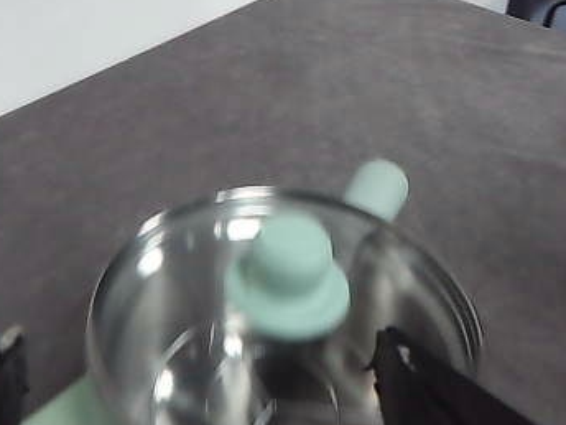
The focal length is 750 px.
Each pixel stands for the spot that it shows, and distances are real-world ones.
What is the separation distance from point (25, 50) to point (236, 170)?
230mm

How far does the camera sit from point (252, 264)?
293mm

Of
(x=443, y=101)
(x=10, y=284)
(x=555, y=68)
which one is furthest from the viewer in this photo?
(x=555, y=68)

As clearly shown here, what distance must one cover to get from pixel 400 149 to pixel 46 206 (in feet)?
1.021

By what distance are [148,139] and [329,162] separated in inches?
6.36

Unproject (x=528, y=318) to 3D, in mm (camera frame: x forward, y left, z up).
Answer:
(530, -163, -71)

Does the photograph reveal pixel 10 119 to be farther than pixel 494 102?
No

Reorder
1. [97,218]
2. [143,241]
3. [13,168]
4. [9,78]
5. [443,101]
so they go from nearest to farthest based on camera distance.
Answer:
[143,241] < [97,218] < [13,168] < [9,78] < [443,101]

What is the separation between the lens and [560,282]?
0.560m

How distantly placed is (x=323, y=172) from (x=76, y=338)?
26.1 cm

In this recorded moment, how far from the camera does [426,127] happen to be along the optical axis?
0.706 metres

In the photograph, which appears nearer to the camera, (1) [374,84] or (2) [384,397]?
(2) [384,397]

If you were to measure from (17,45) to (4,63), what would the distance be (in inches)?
0.81

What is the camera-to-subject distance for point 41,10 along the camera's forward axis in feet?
2.161

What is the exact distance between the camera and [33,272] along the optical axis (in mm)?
520

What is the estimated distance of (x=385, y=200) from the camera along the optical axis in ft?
1.362

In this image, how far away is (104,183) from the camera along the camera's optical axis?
60.4cm

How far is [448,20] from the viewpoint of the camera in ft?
2.916

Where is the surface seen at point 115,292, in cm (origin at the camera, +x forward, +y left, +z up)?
(31.2, 7.1, -3.4)

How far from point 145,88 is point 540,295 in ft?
1.323

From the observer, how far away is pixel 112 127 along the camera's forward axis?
66.8cm

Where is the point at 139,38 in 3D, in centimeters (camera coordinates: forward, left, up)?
(77.7, 15.3, 18.5)

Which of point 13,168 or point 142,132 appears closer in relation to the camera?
point 13,168
